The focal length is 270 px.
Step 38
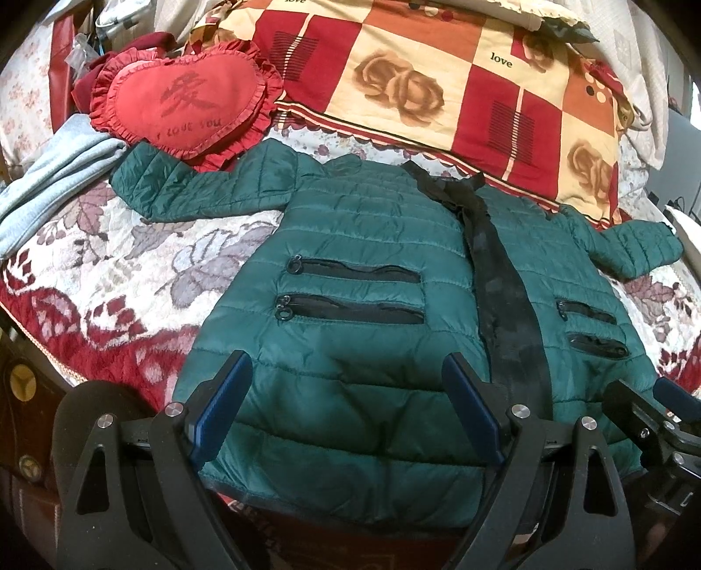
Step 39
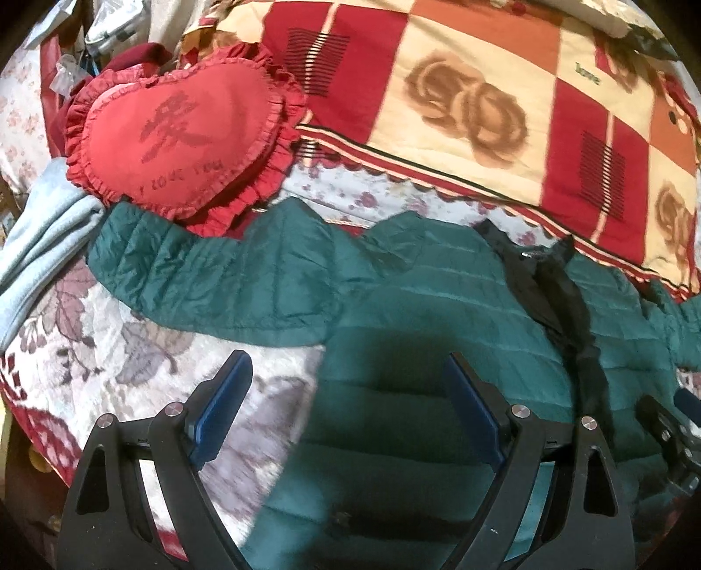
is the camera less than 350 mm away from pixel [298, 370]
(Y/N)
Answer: Y
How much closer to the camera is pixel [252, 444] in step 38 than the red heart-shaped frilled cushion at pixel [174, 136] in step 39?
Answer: 153 mm
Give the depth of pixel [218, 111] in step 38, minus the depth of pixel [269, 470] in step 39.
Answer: 262 mm
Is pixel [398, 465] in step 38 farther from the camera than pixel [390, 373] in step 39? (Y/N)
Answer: N
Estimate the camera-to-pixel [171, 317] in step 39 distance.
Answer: About 261 mm
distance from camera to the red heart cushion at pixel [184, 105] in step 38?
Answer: About 367 mm
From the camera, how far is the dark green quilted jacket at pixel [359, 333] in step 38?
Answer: About 176 mm
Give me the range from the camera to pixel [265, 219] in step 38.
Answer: About 315 mm
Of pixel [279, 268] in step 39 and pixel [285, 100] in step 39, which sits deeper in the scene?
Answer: Pixel [285, 100] in step 39
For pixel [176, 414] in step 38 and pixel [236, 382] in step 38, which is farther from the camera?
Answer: Pixel [236, 382] in step 38
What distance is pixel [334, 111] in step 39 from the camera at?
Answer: About 341 mm
